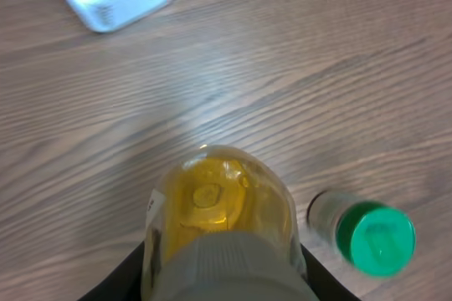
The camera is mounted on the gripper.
How wide is the bottle located at column 364, row 227 where the fingers would close on it?

roughly 5.9 centimetres

Where along the depth axis is the bottle located at column 364, row 227, counting from the camera?

roughly 24.0 centimetres

